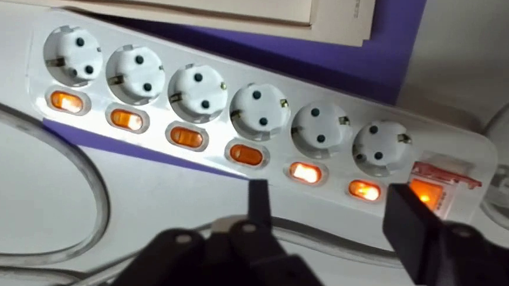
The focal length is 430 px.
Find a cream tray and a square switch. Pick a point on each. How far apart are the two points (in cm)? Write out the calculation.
Cream tray: pixel (341, 6), depth ≈ 27.3 cm
Square switch: pixel (428, 190), depth ≈ 28.9 cm
Offset in the image plane ≈ 13.4 cm
Depth offset = 28.9 − 27.3 = 1.6 cm
Total distance = √(offset in the image plane² + depth offset²) = √(13.4² + 1.6²) = 13.5 cm
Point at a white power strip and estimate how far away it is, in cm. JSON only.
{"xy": [277, 148], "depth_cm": 28.7}
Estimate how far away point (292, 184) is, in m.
0.295
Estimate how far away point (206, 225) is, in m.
0.346
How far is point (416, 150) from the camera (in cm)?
28.2
